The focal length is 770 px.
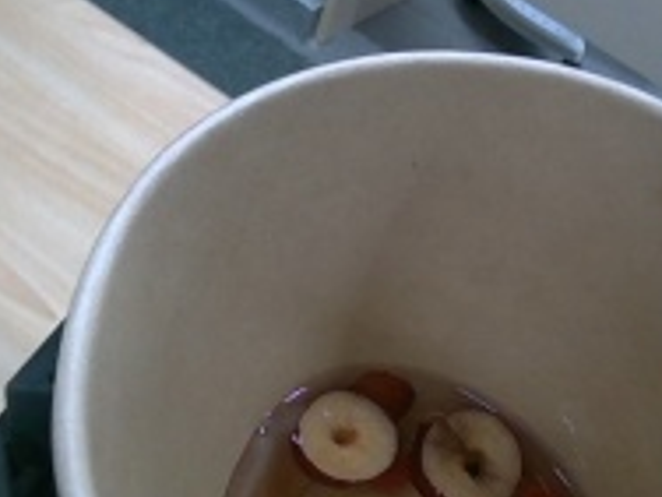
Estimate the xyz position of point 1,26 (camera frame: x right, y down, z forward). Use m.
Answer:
(-0.192, -0.130, 0.454)

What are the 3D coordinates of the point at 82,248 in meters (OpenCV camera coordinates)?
(-0.116, 0.000, 0.365)

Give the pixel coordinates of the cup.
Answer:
[505, 248]

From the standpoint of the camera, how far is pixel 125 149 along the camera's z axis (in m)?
0.417

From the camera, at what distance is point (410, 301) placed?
121mm

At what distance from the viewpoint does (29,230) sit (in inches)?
14.24

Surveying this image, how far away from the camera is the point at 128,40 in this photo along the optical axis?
1.580 ft

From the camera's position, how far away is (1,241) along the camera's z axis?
0.353 m

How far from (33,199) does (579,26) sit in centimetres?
121.5

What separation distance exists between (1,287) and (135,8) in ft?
4.433

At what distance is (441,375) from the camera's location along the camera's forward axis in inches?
5.19

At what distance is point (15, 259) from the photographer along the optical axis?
1.147 ft

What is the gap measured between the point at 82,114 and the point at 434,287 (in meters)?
0.352

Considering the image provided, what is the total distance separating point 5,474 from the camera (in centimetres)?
6.4
